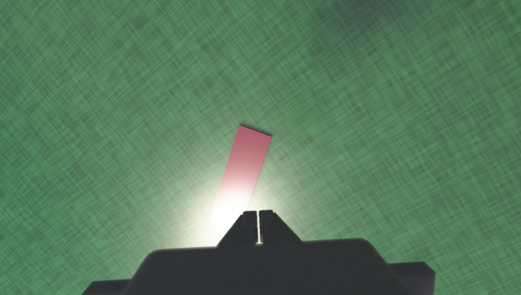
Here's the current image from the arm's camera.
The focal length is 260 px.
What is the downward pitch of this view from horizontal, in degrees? 75
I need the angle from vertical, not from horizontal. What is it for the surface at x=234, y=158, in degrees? 90
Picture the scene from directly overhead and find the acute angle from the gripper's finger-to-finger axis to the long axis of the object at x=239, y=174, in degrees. 69
